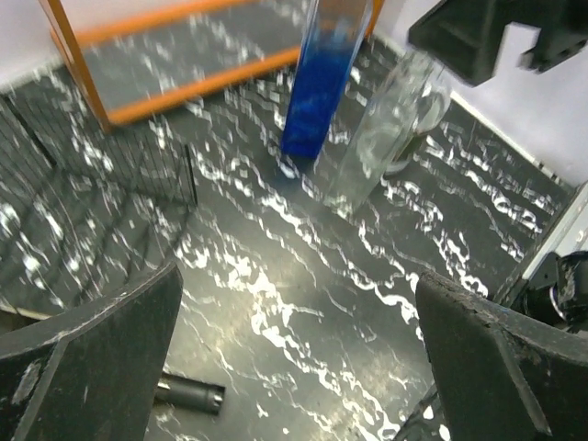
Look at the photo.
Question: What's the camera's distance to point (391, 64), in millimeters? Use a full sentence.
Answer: Point (391, 64) sits 724mm from the camera.

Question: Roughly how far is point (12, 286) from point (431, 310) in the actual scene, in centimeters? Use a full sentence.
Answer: The actual distance between point (12, 286) and point (431, 310) is close to 50.5cm.

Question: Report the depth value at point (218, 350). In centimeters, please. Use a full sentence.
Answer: Point (218, 350) appears at a camera distance of 47.1cm.

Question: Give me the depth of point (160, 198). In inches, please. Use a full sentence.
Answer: Point (160, 198) sits 21.3in from the camera.

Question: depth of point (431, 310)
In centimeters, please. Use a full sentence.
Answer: Seen from the camera, point (431, 310) lies at a depth of 12.9cm.

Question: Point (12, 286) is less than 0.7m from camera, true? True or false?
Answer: True.

